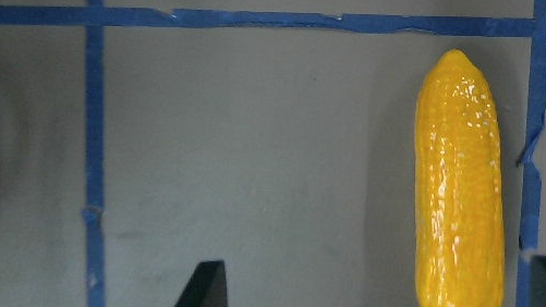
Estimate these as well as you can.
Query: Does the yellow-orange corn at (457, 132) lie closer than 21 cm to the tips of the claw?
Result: yes
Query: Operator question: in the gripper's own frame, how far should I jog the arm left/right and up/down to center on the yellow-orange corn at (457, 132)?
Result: 4.4 cm right / 3.1 cm up
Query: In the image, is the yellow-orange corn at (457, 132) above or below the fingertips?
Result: above
